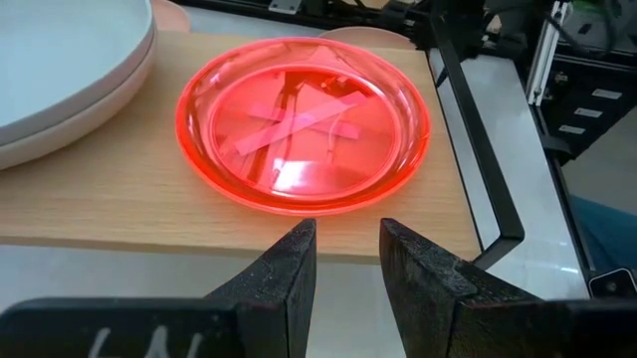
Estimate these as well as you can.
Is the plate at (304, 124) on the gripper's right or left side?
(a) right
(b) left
b

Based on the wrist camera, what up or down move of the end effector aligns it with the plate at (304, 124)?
18 mm up

